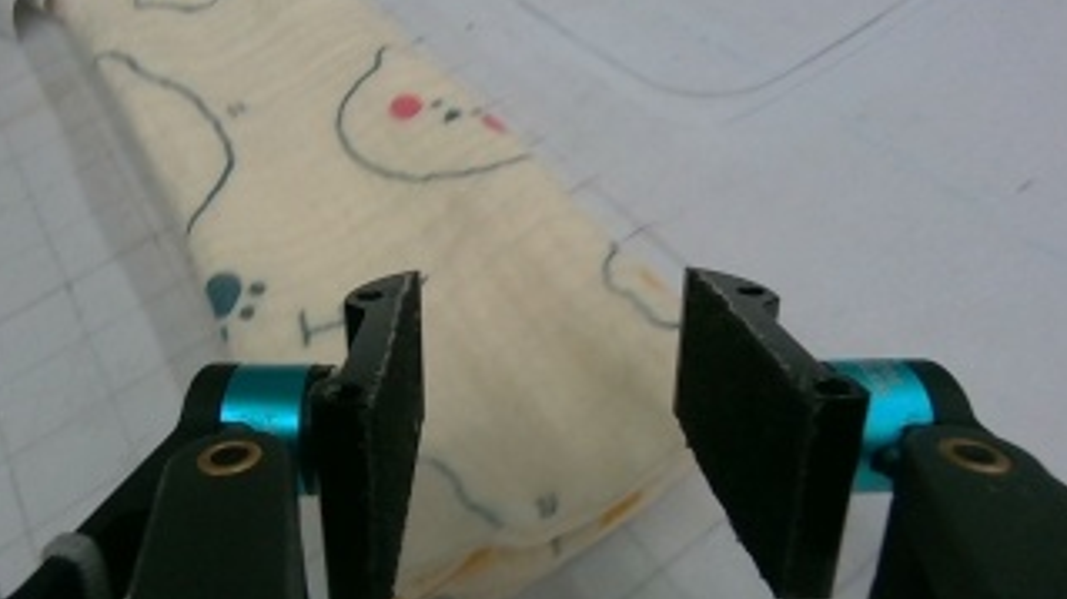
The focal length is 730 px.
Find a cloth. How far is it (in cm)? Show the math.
Pixel: (346, 175)
Edges: (206, 294), (486, 111)
Size in pixels = sqrt((486 - 206)^2 + (294 - 111)^2) = 334 px
Real size ≈ 7.2 cm
Depth = focal length * real size / size in pixels = 730 * 7.2 / 334 = 15.7 cm
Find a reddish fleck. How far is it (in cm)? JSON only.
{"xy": [406, 105], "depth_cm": 17.0}
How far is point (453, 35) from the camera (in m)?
0.21
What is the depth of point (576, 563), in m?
0.12
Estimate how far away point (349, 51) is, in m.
0.18
